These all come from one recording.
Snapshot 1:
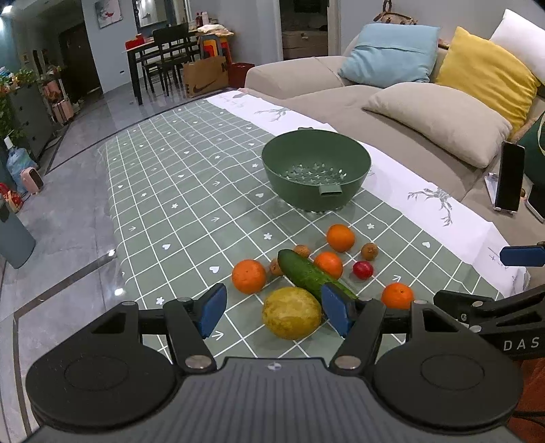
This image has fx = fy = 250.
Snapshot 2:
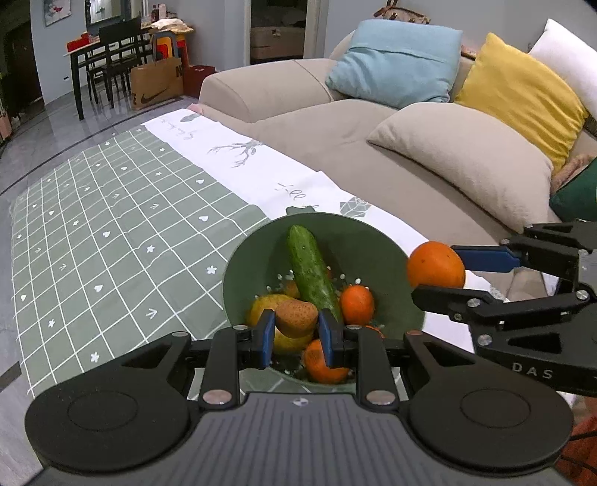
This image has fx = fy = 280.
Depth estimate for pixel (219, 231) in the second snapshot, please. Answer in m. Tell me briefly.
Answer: The depth is 0.395 m.
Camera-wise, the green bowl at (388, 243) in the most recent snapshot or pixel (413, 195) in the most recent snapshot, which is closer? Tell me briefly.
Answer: It's the green bowl at (388, 243) in the most recent snapshot.
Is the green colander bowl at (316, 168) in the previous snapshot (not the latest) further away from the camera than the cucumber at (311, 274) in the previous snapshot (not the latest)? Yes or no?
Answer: yes
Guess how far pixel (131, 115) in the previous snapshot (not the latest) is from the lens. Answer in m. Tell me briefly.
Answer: It's roughly 2.248 m from the lens.
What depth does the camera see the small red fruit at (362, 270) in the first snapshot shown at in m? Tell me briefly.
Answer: I'd estimate 0.334 m.
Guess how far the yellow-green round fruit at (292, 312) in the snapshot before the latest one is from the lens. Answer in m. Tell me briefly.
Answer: 0.262 m, roughly.
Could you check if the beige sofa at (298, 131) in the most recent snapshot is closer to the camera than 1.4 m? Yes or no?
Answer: yes
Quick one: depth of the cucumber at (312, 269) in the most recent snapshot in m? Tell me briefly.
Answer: About 0.292 m from the camera.
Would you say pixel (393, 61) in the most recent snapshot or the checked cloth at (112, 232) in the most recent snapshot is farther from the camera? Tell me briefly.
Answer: Pixel (393, 61) in the most recent snapshot is further.
